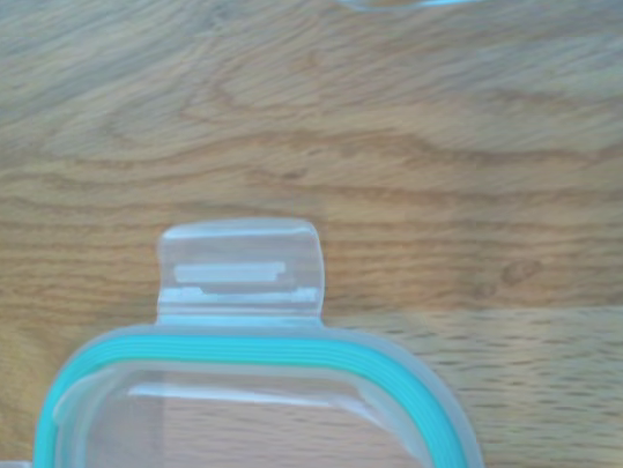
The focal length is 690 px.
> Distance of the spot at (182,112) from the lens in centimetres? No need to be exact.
20
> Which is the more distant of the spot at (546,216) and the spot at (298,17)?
spot at (298,17)
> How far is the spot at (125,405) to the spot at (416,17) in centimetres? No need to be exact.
13
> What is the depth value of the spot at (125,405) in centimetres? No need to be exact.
20
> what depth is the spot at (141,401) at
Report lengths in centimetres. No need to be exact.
19
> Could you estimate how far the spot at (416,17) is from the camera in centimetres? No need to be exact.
17
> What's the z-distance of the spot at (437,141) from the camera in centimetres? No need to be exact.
16
